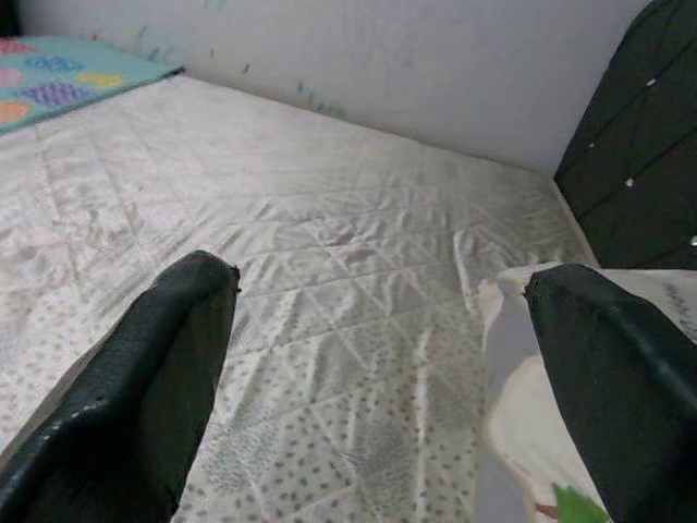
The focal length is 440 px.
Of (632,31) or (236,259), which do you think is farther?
(632,31)

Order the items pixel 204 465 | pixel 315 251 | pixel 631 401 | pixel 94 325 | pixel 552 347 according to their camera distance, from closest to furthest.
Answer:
pixel 631 401 < pixel 552 347 < pixel 204 465 < pixel 94 325 < pixel 315 251

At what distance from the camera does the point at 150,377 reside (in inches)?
2.37

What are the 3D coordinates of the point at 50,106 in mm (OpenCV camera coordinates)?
(-675, -344, 1018)

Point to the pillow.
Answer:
[545, 393]

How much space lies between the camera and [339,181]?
1.012 m

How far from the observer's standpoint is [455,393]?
0.576 m

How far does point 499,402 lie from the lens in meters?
0.467

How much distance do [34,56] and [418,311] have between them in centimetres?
129.8

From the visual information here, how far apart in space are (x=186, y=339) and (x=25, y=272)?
2.143 ft

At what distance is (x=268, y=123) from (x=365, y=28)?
1.300ft

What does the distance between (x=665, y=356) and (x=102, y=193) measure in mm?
865

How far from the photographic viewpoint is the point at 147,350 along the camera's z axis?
6.2cm

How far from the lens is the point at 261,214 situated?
2.714 ft

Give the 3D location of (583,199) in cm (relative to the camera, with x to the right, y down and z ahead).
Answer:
(58.1, -14.0, 109.0)

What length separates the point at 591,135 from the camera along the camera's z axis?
114.3 centimetres

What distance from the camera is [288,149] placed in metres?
1.099

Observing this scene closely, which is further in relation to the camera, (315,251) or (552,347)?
(315,251)
